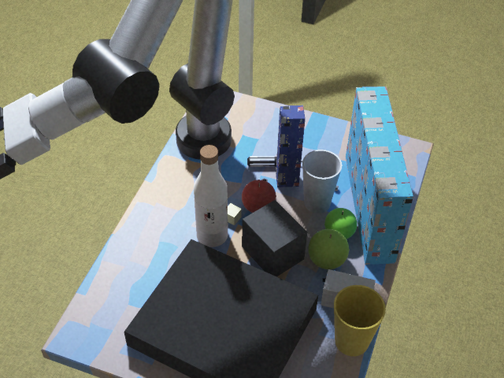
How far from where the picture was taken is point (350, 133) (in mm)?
1552

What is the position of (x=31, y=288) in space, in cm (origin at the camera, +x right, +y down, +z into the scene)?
(-70.4, 31.8, 247.0)

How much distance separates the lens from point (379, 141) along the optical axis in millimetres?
1376

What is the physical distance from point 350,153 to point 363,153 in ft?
0.43

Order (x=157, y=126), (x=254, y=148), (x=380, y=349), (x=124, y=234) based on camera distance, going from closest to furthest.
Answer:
(x=124, y=234) < (x=254, y=148) < (x=380, y=349) < (x=157, y=126)

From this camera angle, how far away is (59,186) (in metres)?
2.75

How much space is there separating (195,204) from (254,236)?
121 millimetres

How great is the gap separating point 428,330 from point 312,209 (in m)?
1.06

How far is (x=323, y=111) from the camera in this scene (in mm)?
3019

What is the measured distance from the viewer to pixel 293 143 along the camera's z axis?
1.46 meters

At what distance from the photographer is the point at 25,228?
2624 mm

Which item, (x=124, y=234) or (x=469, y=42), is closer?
(x=124, y=234)

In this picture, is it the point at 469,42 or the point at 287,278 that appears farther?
the point at 469,42

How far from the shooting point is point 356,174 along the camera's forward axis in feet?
4.91

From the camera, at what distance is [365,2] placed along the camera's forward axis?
3.48 metres

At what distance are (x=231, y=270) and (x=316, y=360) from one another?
8.46 inches

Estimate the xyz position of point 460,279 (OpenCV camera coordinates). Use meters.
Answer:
(0.677, 0.293, 2.519)
